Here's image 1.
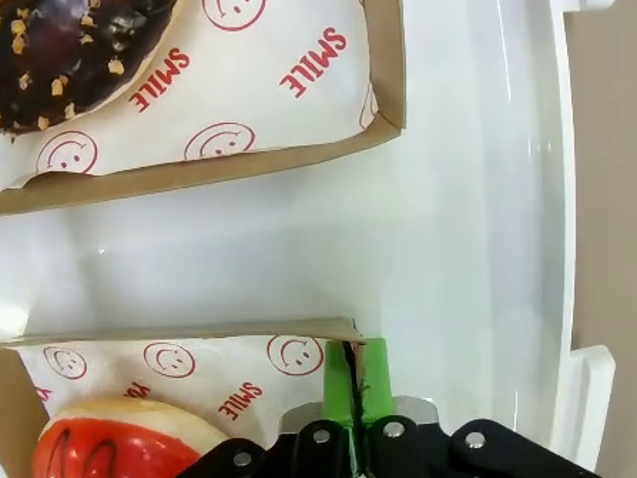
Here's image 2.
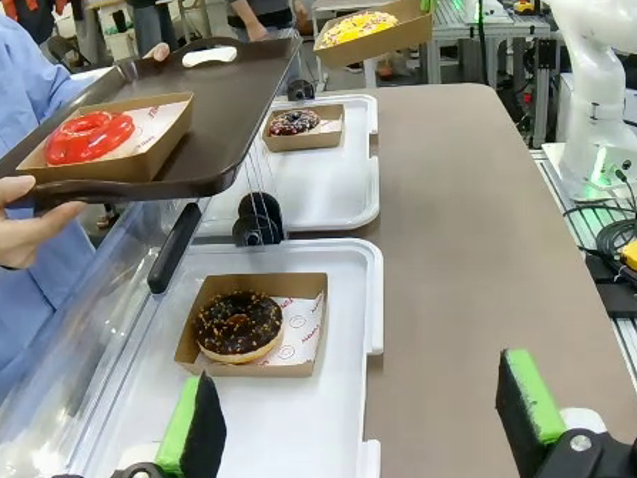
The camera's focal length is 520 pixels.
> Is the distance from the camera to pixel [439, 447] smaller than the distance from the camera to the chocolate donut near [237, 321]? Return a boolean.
True
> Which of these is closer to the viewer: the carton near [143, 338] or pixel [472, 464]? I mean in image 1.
Pixel [472, 464]
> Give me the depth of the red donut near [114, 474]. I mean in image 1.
13.8 centimetres
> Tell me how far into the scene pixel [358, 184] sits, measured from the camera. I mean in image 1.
14.5 centimetres
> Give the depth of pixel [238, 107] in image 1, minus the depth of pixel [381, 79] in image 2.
-255.3 centimetres
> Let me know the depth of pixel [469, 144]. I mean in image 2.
84.1 centimetres
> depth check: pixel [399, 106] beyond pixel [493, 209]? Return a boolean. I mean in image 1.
False
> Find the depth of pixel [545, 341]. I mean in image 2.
48.9 centimetres
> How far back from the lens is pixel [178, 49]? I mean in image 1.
13.0 centimetres
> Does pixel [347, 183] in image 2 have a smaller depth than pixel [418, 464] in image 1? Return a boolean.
False
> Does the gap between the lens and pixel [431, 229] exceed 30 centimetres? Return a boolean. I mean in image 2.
True
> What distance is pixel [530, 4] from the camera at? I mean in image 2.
218.1 centimetres
